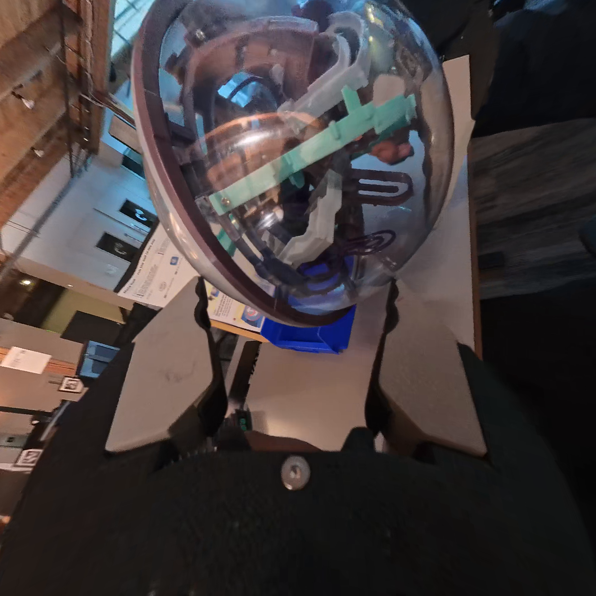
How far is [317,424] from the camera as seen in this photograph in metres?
0.508

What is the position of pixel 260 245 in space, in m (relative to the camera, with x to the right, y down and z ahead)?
(-0.014, -0.020, 0.095)

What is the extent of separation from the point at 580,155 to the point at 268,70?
1.596 m

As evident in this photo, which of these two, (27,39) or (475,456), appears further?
(27,39)

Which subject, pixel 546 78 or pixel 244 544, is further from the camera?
pixel 546 78

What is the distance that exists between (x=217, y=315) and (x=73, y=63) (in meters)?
6.632

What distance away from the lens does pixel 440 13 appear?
154mm

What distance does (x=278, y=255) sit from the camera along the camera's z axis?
0.323 feet

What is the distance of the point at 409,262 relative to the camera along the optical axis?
507mm

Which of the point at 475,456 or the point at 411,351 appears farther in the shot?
the point at 411,351

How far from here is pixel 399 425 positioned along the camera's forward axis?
6.5 centimetres

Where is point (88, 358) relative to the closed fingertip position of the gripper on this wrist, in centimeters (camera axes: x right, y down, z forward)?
(-60.4, 19.1, 56.9)

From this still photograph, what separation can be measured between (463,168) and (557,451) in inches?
20.48

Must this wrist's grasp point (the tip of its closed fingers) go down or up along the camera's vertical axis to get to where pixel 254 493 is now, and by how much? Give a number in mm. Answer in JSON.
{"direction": "down", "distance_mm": 52}

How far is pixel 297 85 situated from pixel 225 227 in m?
0.057

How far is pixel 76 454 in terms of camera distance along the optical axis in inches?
2.22

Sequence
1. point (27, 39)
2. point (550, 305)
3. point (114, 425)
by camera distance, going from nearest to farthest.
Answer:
point (114, 425)
point (550, 305)
point (27, 39)

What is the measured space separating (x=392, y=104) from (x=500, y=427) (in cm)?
10.8

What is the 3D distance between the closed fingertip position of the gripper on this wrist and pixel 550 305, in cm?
52.2

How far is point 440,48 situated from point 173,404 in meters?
0.238

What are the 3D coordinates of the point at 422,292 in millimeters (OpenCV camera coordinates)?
(228, -10, 457)

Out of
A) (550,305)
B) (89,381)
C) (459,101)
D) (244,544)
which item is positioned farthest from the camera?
(89,381)

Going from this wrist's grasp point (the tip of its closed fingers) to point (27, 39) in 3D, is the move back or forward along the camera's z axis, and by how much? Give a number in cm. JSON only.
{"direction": "forward", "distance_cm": 315.8}

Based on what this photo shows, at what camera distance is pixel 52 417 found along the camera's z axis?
2202 mm

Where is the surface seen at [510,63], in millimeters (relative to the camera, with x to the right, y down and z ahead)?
(192, -212, 227)

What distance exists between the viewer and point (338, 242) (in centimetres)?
10.4

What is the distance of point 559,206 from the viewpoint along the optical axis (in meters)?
1.013
